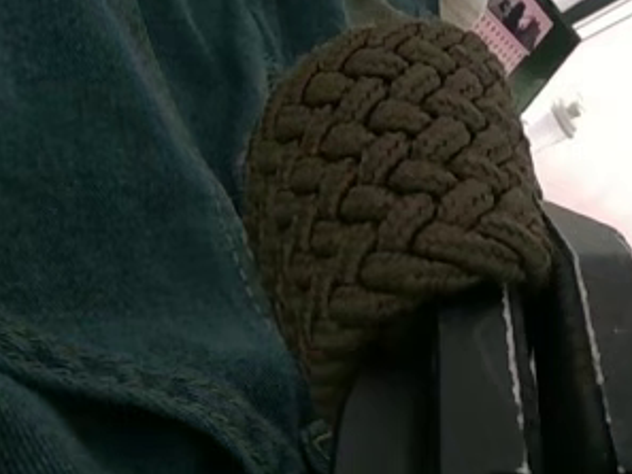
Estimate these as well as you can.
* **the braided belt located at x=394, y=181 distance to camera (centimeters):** 7.6
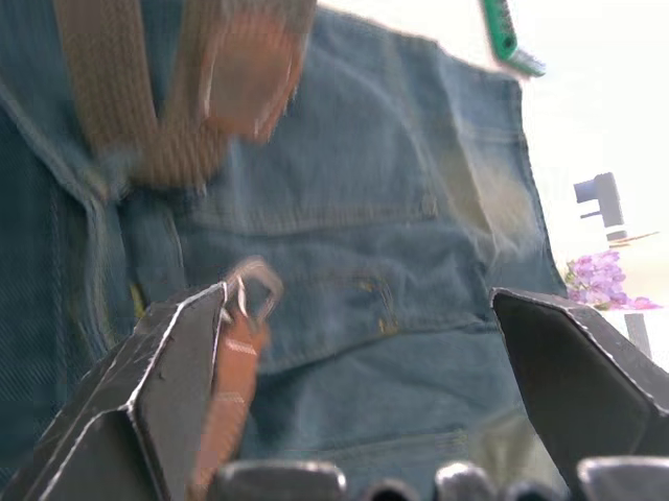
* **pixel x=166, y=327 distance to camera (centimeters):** 7.1
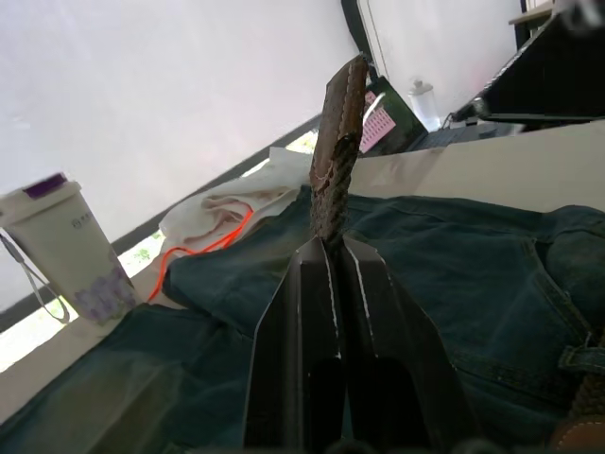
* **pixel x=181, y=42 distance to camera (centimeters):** 85.9
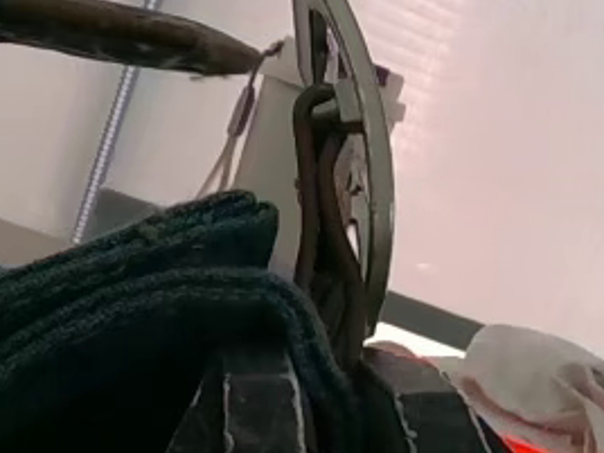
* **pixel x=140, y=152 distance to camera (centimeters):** 81.9
